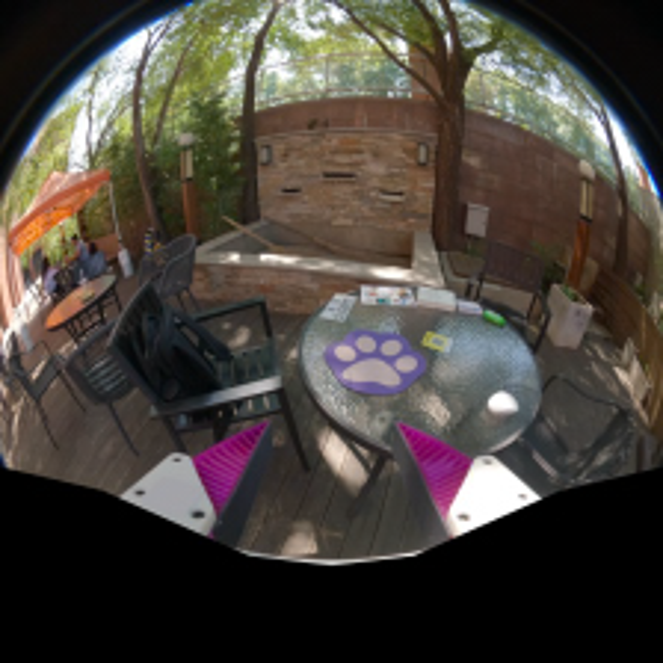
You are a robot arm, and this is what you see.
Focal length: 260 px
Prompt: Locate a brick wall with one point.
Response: (356, 164)

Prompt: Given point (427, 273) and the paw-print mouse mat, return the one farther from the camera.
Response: Point (427, 273)

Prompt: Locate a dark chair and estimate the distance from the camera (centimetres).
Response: (131, 338), 62 centimeters

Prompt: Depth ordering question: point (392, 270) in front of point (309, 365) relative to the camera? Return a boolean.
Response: False

